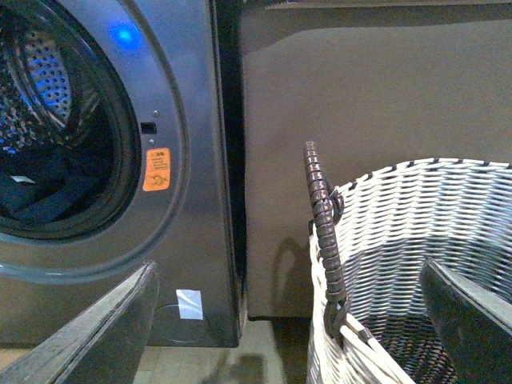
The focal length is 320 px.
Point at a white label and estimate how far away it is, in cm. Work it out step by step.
Location: (189, 299)
Edges: (178, 305), (200, 303)
Size in pixels = sqrt((200 - 178)^2 + (305 - 303)^2) = 22 px
True size: about 3.9 cm
Depth = focal length * true size / size in pixels = 320 * 3.9 / 22 = 56.7 cm
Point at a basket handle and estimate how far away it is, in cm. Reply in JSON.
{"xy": [328, 204], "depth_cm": 20.6}
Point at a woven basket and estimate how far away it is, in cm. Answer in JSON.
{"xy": [443, 210], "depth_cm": 43.7}
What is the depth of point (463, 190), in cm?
42.5
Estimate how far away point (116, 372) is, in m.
0.08
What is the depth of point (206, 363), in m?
0.58
